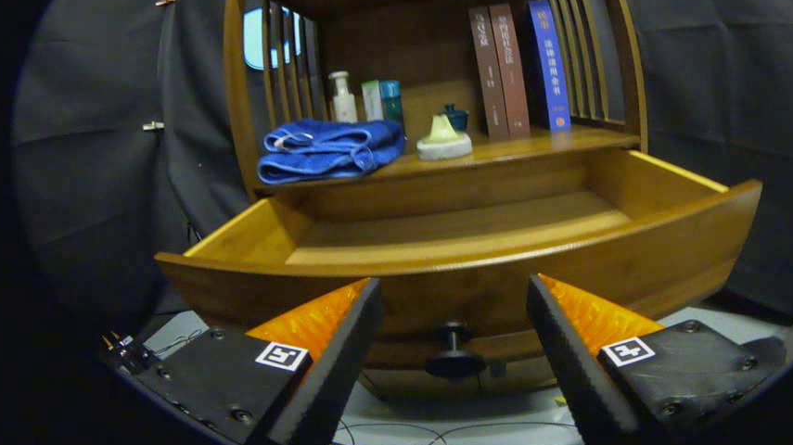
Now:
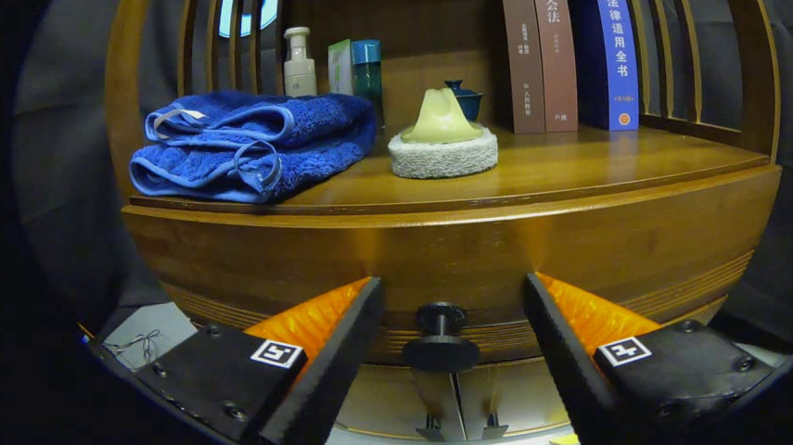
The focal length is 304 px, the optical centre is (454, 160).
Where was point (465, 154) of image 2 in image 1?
[454, 148]
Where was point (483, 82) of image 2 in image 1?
[469, 102]
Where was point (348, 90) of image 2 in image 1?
[380, 114]
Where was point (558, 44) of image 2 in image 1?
[513, 77]
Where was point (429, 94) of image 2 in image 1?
[435, 118]
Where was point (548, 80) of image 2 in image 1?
[507, 101]
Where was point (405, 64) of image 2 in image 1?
[415, 93]
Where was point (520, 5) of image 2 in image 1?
[487, 53]
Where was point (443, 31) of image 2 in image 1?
[439, 66]
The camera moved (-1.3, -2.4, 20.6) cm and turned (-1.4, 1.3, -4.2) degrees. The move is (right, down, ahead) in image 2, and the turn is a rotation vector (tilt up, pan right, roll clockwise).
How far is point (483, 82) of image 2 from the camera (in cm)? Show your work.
Match in image 1: (469, 102)
Lens distortion: too large to triangulate
Depth by eye ≈ 47.6 cm
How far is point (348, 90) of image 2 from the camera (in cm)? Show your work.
Match in image 1: (380, 114)
Lens distortion: too large to triangulate
Depth by eye ≈ 37.1 cm
